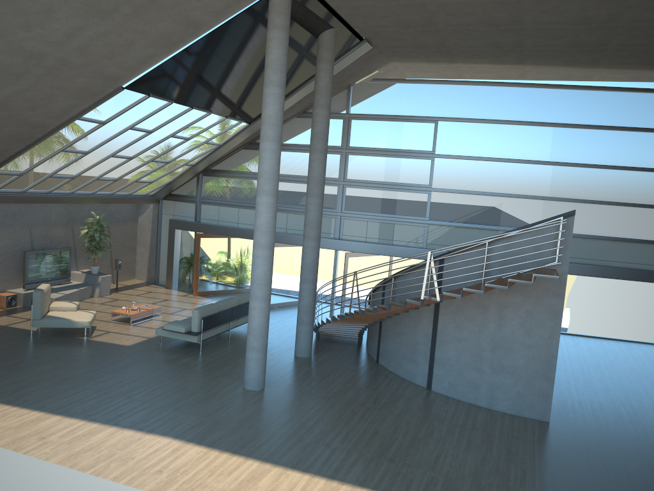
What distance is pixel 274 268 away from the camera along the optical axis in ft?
54.9

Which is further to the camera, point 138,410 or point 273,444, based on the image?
point 138,410

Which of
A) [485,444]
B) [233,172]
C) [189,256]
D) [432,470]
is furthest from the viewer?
[189,256]

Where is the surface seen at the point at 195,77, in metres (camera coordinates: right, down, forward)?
(-2.62, -3.36, 11.29)

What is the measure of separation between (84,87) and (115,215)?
353 inches

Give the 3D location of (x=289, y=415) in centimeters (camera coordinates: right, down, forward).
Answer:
(-60, 274, 910)

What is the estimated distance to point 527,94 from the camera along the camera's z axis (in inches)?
570

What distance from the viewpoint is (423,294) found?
9.34 m

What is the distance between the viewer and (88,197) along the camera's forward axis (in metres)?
15.6

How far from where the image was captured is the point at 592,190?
14.4 m

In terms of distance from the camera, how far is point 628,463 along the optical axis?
8.33m

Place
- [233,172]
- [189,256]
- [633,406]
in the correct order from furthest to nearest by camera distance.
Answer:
1. [189,256]
2. [233,172]
3. [633,406]

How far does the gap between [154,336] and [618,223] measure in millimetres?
11729

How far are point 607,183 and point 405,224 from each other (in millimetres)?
5140

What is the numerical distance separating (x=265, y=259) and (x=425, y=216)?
21.8 ft

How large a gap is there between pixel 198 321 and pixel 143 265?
8.44 m

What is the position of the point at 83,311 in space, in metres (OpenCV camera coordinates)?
(-5.59, 1.52, 13.02)

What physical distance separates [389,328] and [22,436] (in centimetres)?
692

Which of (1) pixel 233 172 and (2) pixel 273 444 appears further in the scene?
(1) pixel 233 172

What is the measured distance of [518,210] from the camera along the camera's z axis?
1473 centimetres

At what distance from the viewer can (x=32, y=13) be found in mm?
7652

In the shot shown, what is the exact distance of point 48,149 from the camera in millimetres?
11861

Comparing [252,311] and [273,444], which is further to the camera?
[252,311]
